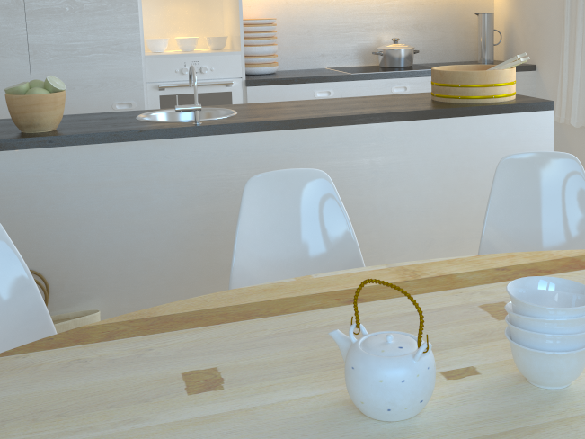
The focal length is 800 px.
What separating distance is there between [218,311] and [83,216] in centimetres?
132

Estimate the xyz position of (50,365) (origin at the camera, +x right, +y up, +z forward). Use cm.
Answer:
(-44, -27, 155)

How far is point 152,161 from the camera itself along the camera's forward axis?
116 inches

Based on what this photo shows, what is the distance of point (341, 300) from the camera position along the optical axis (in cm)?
179

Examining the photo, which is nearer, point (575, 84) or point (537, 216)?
point (537, 216)

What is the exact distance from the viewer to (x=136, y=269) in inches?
119

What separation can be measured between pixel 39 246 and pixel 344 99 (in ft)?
4.83

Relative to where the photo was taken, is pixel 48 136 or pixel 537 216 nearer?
pixel 537 216

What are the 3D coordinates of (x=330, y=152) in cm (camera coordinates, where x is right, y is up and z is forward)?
(15, 26, 310)

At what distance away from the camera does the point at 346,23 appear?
5433mm

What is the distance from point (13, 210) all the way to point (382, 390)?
198cm

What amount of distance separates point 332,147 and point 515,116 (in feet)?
2.68

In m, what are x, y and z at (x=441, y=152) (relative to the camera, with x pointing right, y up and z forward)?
(0.61, 0.27, 3.23)

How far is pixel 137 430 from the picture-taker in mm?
1301

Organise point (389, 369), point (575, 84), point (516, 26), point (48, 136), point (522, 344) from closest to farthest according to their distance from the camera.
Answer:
point (389, 369), point (522, 344), point (48, 136), point (575, 84), point (516, 26)

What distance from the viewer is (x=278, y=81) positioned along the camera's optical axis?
4.81 metres

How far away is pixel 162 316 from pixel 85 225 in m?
1.28

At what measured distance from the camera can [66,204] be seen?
2899 millimetres

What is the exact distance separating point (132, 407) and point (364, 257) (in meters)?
1.96

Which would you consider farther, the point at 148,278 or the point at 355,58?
the point at 355,58

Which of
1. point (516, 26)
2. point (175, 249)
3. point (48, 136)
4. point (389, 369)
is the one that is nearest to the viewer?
point (389, 369)

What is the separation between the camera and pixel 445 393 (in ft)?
4.44

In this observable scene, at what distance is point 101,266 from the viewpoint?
9.79 feet
